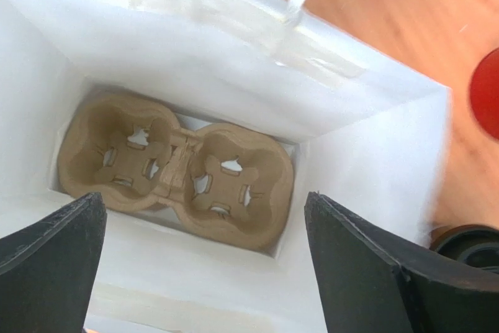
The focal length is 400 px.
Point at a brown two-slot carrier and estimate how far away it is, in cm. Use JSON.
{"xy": [177, 166], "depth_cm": 34.2}
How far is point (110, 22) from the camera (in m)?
0.235
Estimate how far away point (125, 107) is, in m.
0.336
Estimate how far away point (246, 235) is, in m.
0.351
